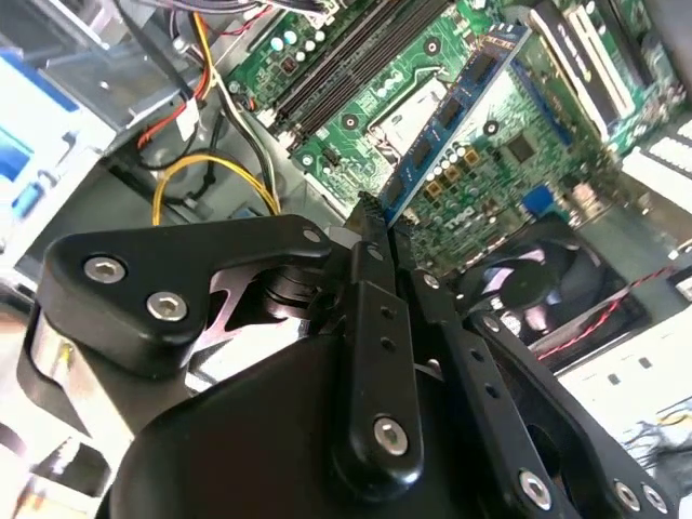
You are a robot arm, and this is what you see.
what depth is point (21, 217) at
Give it in meters.
Answer:
about 0.187 m
What is the depth value of point (322, 105), in meters?
Answer:
about 0.301 m
Say how far point (233, 182) is from point (322, 105). Give it in meters.
Answer:
about 0.098 m
Guess how far point (449, 44) is from the lens. Give it in meters.
Answer:
about 0.287 m
How far off is point (172, 368) from whoever took this picture, in meters?
Answer:
about 0.071 m
